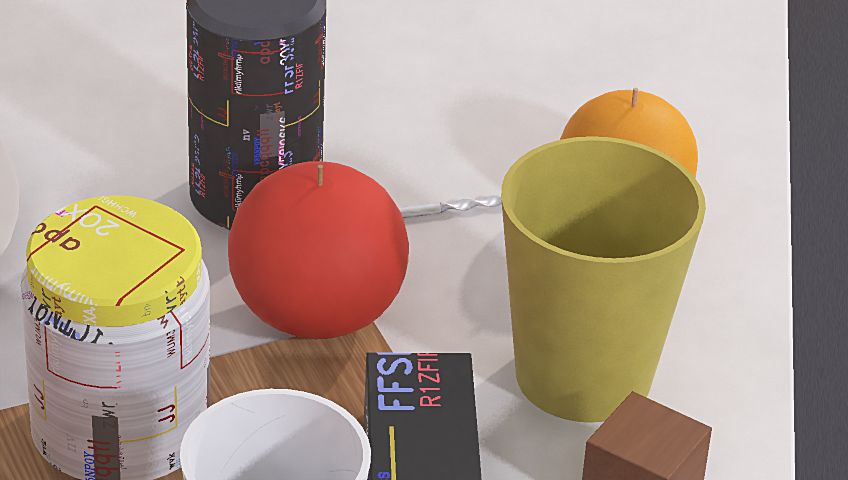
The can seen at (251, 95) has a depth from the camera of 120.8 cm.
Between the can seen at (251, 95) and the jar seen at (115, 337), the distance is 18.6 cm.
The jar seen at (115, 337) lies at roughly 106.3 cm from the camera.
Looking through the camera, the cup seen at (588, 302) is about 111.2 cm away.
